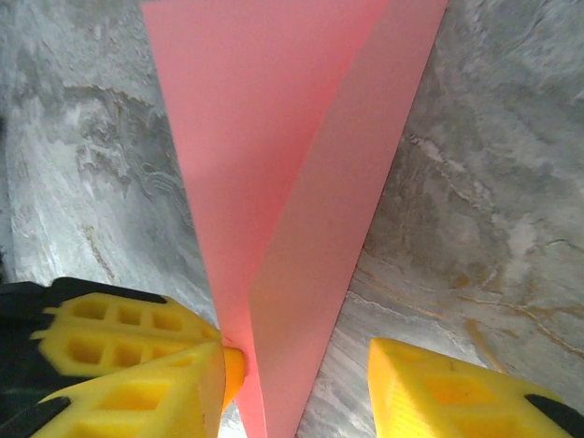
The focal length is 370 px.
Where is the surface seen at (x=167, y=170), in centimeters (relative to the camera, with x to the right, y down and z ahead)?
(-6.9, -2.7, 20.3)

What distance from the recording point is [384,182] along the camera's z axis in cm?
11.3

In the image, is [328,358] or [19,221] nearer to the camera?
[328,358]

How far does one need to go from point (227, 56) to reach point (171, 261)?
11.7 centimetres

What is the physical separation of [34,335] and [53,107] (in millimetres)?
306

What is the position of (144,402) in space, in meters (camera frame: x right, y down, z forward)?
(-0.030, 0.037, 0.073)

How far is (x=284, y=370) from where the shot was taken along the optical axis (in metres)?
0.14

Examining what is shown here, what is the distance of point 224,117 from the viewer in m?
0.16

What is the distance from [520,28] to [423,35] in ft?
0.08

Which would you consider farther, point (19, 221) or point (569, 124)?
point (19, 221)

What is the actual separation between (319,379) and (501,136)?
105mm

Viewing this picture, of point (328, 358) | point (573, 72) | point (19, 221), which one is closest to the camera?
point (573, 72)

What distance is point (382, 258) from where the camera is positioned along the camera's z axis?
4.56 inches

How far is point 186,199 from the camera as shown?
193mm

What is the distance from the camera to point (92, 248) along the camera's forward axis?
0.30m

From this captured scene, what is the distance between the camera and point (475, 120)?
0.09m

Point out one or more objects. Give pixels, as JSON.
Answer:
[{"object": "paper plane", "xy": [292, 182]}]

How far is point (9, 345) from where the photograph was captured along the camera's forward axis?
0.338 ft
